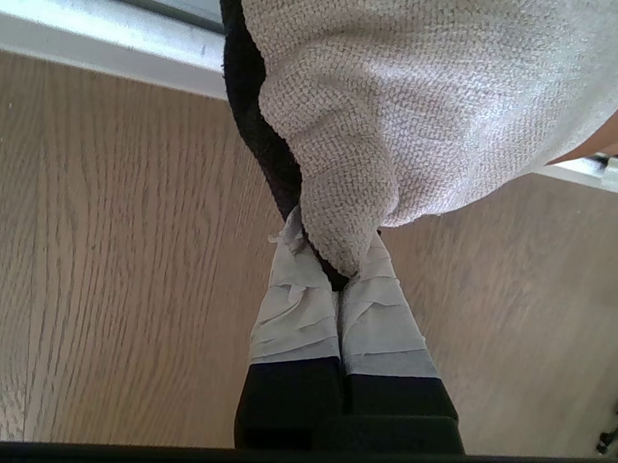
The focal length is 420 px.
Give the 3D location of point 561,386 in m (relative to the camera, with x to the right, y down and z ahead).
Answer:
(0.615, 0.380, 1.048)

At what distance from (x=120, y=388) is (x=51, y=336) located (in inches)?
2.98

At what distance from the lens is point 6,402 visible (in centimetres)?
27.7

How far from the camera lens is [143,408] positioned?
1.139 feet

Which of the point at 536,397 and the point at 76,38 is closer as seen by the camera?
the point at 76,38

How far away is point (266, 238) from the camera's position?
37.1cm

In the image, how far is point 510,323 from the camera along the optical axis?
74.5 cm

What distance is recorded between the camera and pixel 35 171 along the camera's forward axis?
24.8 centimetres

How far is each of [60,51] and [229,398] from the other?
1.068 feet

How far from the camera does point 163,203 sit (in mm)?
303

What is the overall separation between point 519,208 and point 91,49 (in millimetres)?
595

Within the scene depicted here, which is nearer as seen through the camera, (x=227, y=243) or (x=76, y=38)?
(x=76, y=38)

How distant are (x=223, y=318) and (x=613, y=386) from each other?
150.3 cm

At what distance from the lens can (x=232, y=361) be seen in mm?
390

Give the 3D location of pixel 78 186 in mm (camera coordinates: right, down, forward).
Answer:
(-150, -30, 265)

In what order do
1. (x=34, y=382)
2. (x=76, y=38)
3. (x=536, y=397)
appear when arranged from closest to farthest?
(x=76, y=38)
(x=34, y=382)
(x=536, y=397)

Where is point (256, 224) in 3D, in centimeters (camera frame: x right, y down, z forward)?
(-4.6, -0.6, 35.9)

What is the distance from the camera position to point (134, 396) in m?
0.338

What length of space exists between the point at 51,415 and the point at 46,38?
0.859 ft

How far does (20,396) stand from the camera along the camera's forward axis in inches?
11.11

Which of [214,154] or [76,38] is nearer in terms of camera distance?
[76,38]

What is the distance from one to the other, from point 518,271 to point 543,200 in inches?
4.68

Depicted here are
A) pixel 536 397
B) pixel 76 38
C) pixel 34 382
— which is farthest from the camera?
pixel 536 397
